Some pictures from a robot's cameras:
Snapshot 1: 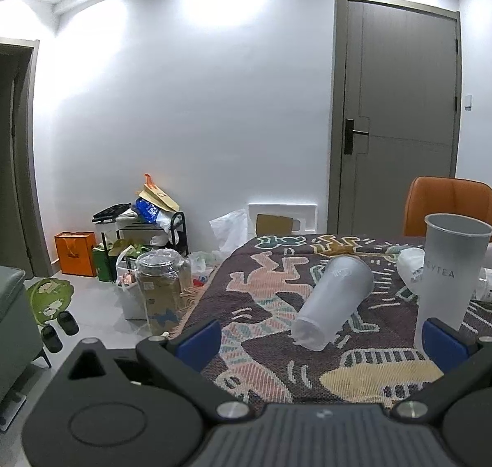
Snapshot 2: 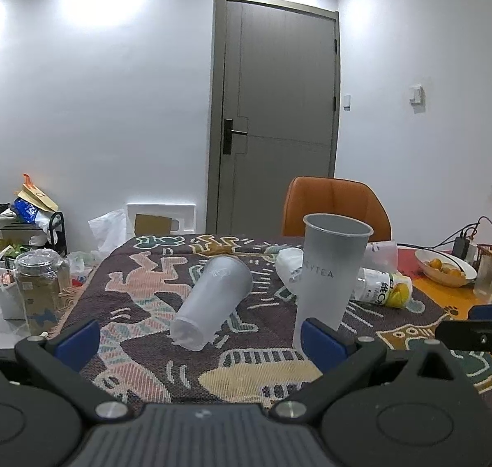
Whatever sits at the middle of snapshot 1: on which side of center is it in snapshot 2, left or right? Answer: left
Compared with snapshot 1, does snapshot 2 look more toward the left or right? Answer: right
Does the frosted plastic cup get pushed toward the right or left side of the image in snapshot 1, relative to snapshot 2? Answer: right
